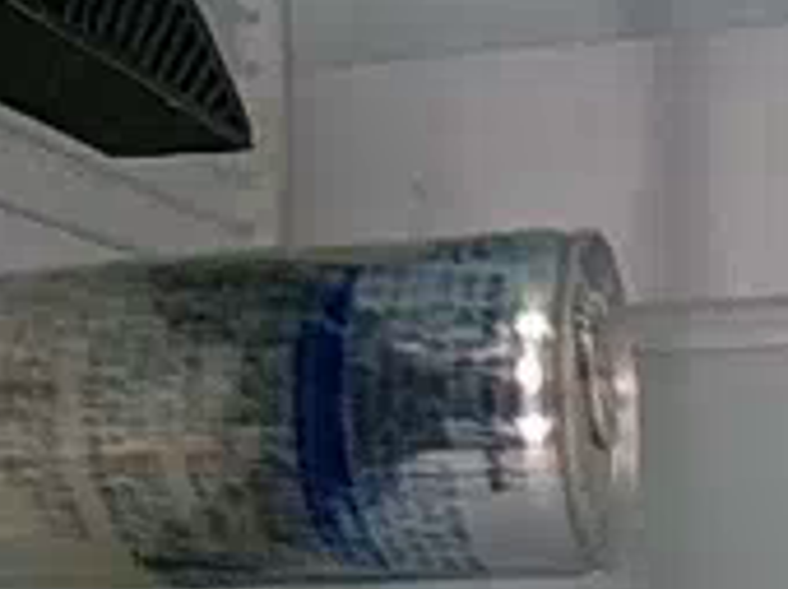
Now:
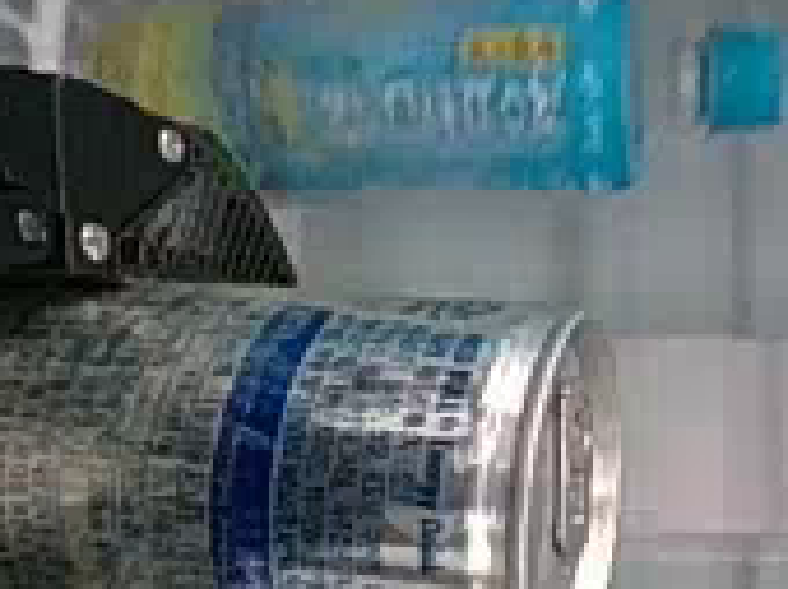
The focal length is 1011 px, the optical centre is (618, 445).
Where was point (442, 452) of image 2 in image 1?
moved
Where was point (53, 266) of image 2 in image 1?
moved
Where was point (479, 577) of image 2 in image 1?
moved
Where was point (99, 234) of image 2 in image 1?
moved
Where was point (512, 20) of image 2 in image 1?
out of view
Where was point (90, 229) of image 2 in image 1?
moved
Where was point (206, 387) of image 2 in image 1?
moved
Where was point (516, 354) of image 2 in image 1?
moved
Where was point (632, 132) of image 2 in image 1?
out of view
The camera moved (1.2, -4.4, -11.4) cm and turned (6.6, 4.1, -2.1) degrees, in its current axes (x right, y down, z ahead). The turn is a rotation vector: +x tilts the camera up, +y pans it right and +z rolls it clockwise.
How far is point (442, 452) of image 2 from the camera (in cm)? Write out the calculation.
Same point in image 1: it moved, so can't triangulate
Estimated depth ~ 11.7 cm
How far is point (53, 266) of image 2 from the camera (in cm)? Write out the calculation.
Same point in image 1: it moved, so can't triangulate
Estimated depth ~ 12.8 cm
